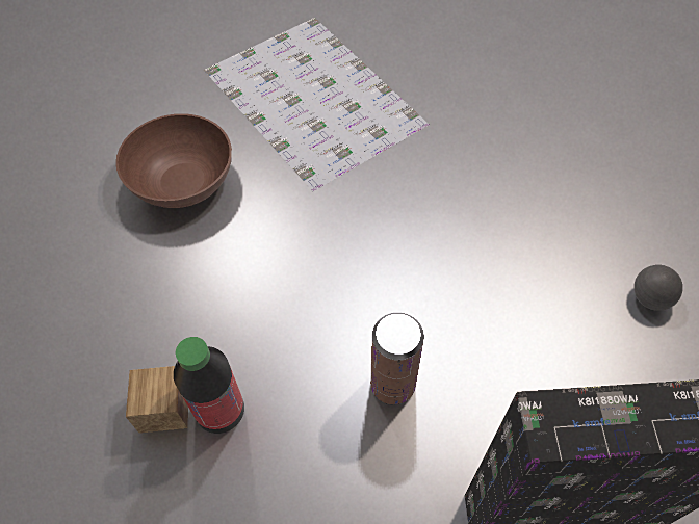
sensor-to-pixel <115, 58> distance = 111.4cm
the cube at <155, 400> depth (from camera) = 75.6cm
point-to-point distance the bowl at <175, 160>–the cube at <155, 400> = 37.8cm
distance camera to the bowl at <175, 160> = 99.5cm
farther from viewpoint the box at <631, 450> vs pixel <240, 347> = Pixel <240, 347>
straight-line distance pixel <195, 45> to the box at <631, 450> = 92.4cm
pixel <689, 519> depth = 73.0cm
lens-to-pixel <221, 271> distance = 90.3cm
